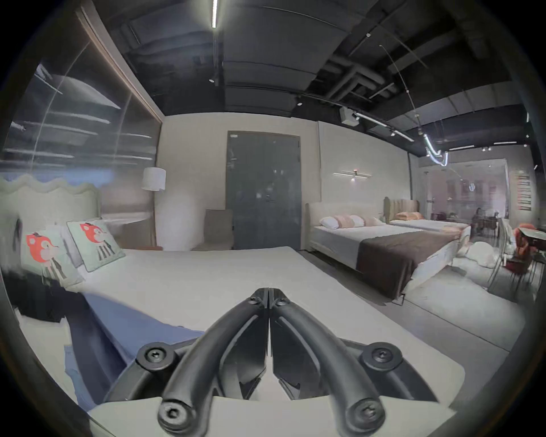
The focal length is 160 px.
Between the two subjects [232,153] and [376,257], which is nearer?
[376,257]

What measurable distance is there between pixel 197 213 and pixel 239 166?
3.778 feet

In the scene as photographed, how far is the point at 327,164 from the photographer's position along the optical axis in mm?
3208

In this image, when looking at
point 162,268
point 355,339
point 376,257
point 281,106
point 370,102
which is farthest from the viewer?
point 370,102

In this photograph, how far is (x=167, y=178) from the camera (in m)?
2.51

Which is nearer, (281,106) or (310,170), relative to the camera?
(281,106)

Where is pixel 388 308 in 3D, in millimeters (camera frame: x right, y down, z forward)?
(1060, 821, 1088)

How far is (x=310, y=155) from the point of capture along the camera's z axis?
311.6 cm

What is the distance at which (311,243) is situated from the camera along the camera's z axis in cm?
303.2

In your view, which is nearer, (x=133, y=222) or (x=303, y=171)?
(x=133, y=222)

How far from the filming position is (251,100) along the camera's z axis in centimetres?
237.7

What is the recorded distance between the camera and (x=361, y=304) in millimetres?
515

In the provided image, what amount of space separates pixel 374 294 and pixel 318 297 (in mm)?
1252

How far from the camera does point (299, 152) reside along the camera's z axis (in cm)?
306.3

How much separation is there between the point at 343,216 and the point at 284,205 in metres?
1.14

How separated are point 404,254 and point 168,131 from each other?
4024mm

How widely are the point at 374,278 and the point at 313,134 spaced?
117.34 inches

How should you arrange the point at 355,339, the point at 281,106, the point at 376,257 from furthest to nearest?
the point at 281,106
the point at 376,257
the point at 355,339

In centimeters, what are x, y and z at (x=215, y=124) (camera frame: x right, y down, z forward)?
(-110.1, -184.0, 265.3)

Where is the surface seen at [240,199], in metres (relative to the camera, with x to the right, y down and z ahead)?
(-0.588, -0.367, 2.890)

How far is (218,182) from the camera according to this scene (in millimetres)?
2751

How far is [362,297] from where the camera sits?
4.463ft

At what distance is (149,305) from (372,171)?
4.57 metres
